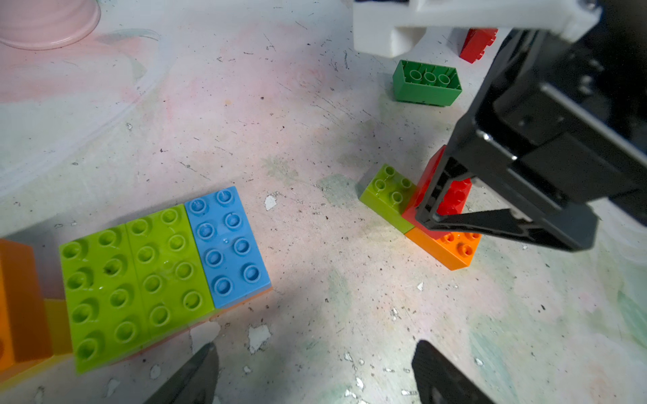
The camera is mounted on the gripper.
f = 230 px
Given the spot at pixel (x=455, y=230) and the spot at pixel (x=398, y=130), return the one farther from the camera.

The spot at pixel (x=398, y=130)

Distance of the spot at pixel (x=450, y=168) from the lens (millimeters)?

About 110 millimetres

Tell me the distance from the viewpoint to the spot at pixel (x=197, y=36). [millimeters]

About 237 millimetres

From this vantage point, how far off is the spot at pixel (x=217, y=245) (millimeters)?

About 132 millimetres

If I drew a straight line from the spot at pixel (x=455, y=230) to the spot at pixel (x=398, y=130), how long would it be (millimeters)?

About 126 millimetres

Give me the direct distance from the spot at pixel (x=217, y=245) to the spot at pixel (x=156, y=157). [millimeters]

About 110 millimetres

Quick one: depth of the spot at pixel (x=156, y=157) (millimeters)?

About 186 millimetres

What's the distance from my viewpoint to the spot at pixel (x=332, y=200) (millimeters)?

About 193 millimetres

